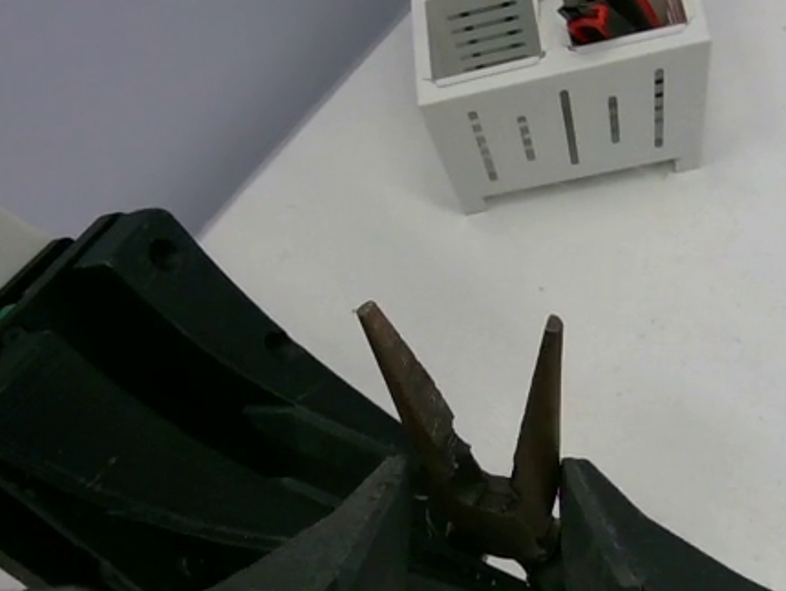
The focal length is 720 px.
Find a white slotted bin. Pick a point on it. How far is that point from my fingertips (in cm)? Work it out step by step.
Where the fingertips would meet: pixel (480, 479), depth ~ 14.9 cm
White slotted bin: pixel (523, 108), depth ~ 47.1 cm
Ahead = object depth - fingertip depth = 47.1 - 14.9 = 32.2 cm
Right of the fingertips ~ 2.4 cm
Down from the fingertips ~ -19.2 cm
Distance = sqrt(ahead**2 + right**2 + down**2) = sqrt(32.2**2 + 2.4**2 + (-19.2)**2) = 37.6 cm
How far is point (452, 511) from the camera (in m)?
0.153
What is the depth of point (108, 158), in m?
0.571
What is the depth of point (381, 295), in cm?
56.8
